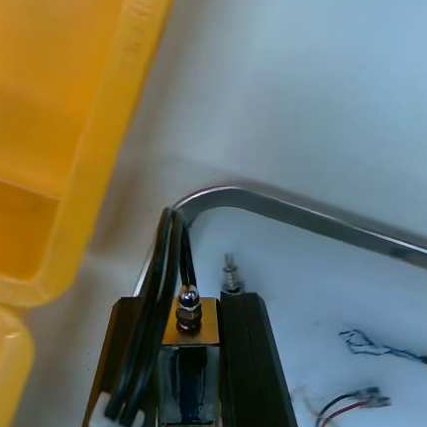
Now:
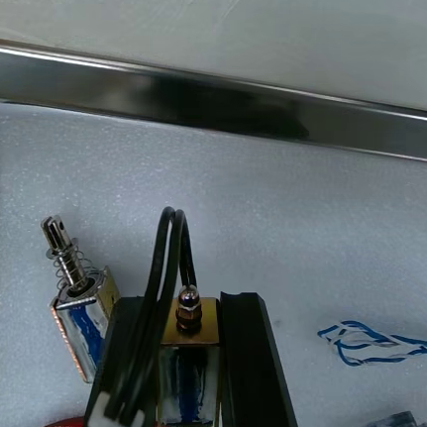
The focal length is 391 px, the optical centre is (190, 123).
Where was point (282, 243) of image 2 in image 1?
[332, 283]
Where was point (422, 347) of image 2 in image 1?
[391, 350]
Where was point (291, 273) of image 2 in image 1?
[333, 299]
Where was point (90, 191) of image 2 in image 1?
[247, 244]
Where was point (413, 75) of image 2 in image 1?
[409, 213]
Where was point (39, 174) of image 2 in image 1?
[226, 232]
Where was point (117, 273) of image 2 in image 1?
[248, 285]
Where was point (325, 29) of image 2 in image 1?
[372, 187]
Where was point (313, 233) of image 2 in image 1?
[348, 280]
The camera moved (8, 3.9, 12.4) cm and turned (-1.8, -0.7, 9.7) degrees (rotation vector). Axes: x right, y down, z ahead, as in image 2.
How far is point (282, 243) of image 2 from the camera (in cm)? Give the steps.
In image 1: (332, 283)
Lens distortion: small
Without the rotation = (332, 283) rotated by (1.8, 0.7, -9.7) degrees = (360, 243)
Parallax in x = 360 - 282 = 78 px
Pixels from centre = 360 - 190 = 170 px
Depth = (focal length * move right - pixels from centre * move ahead) / parallax = (391 * 8 - 170 * 12.4) / 78 = (3128 - 2108) / 78 = 1020 / 78 = 13.1 cm
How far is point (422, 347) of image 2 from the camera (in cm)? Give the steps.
In image 1: (391, 350)
Lens distortion: too large to triangulate
Depth by eye ≈ 14.2 cm
